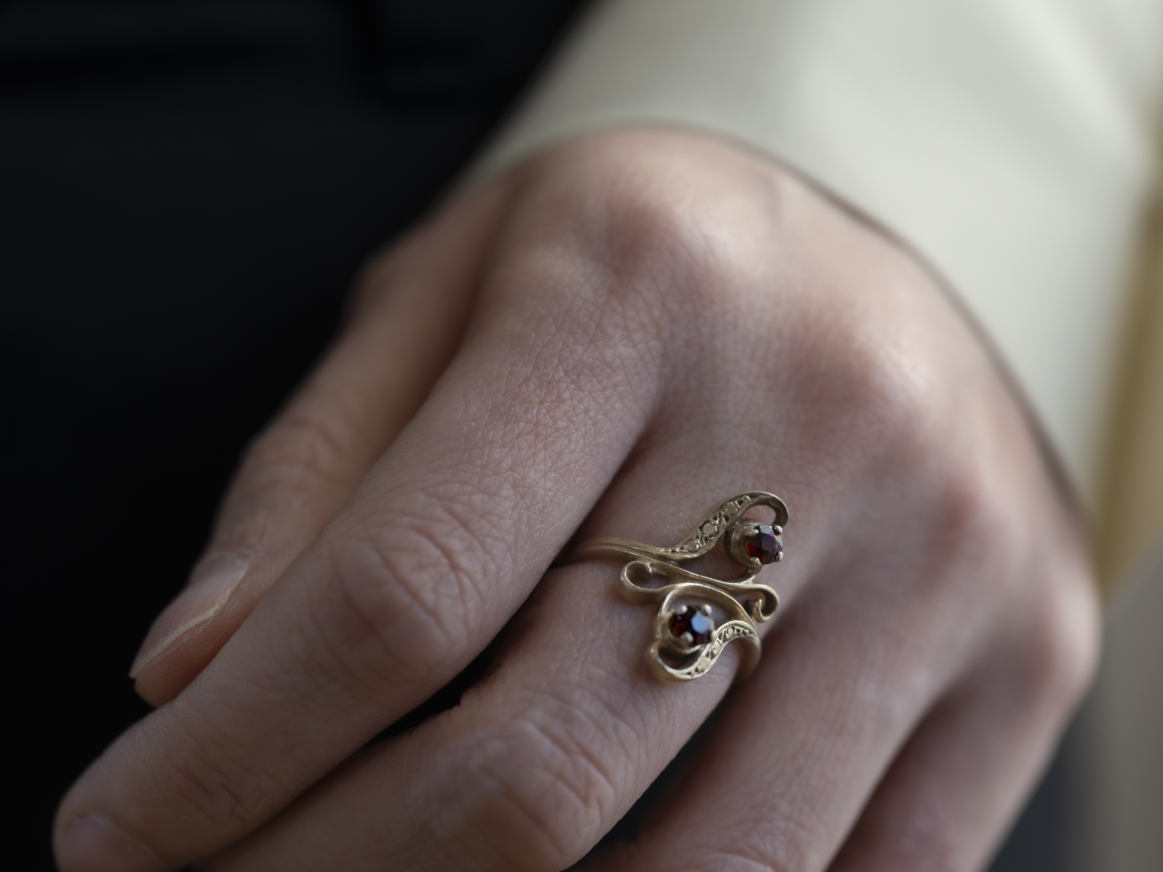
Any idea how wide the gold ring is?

0.8 in

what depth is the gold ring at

8.4 in

